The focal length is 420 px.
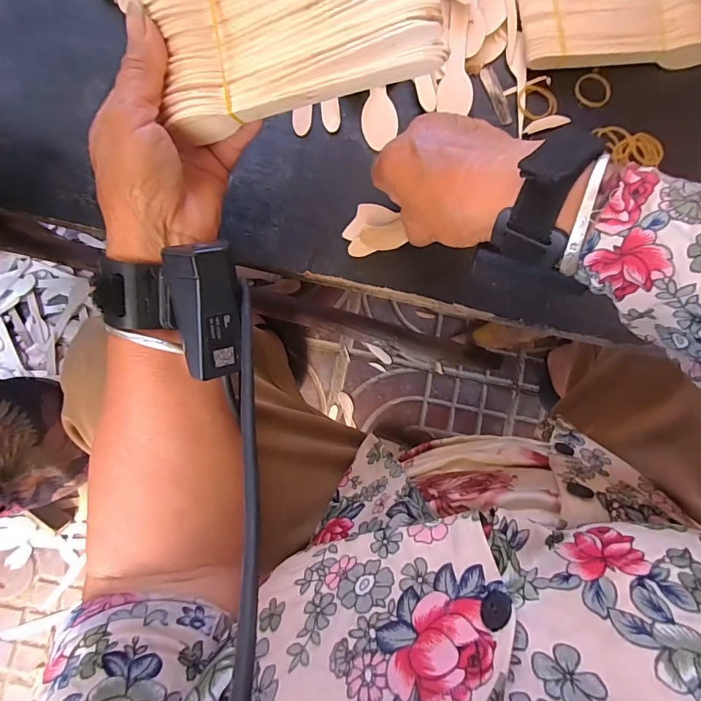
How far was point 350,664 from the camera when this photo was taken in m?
0.175

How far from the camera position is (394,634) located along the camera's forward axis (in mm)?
182

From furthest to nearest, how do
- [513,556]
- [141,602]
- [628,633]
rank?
[141,602] → [513,556] → [628,633]

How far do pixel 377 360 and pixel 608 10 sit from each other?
52.6cm

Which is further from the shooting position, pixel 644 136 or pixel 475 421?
pixel 475 421

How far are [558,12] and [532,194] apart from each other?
0.873 feet

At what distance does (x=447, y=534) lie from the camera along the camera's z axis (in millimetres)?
211

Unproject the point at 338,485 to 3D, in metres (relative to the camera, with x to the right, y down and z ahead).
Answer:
(-0.010, 0.112, 0.346)

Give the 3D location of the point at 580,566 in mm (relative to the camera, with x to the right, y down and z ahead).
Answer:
(104, 97, 188)

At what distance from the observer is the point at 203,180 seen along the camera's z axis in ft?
0.825

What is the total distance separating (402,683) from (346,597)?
50 millimetres

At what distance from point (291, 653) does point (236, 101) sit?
272 mm

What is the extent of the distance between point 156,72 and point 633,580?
0.333 m

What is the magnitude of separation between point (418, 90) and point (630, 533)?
1.123 ft

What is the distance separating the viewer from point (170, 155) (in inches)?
8.71

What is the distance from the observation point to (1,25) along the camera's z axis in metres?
0.333

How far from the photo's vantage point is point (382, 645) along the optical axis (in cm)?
17.8

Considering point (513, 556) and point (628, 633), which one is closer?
point (628, 633)

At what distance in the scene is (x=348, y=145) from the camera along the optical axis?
13.23 inches

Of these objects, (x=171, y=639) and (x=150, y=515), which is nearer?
(x=171, y=639)

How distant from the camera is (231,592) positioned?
0.255 metres

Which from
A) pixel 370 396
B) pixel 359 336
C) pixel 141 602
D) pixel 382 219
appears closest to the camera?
pixel 141 602

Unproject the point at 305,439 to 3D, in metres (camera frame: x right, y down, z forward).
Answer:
(-0.036, 0.072, 0.336)
